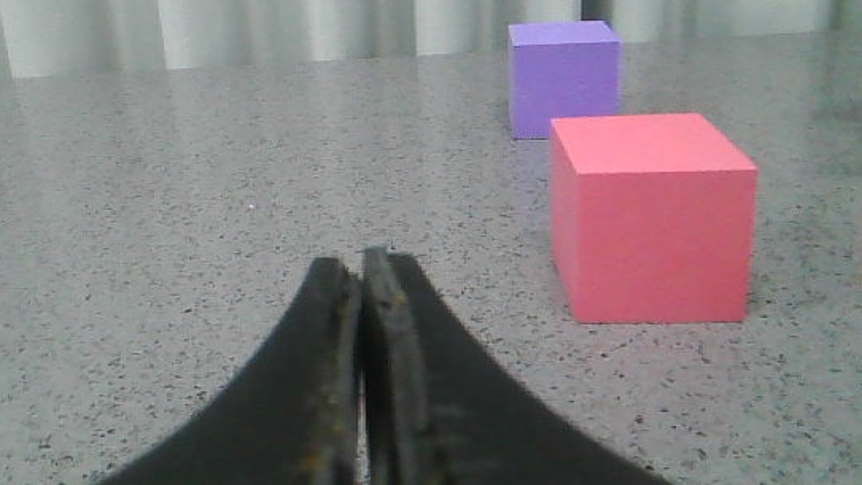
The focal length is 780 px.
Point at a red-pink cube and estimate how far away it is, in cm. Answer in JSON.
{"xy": [649, 190], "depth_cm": 27.1}
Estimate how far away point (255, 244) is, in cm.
37.1
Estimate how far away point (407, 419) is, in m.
0.076
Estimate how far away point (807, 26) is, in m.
0.685
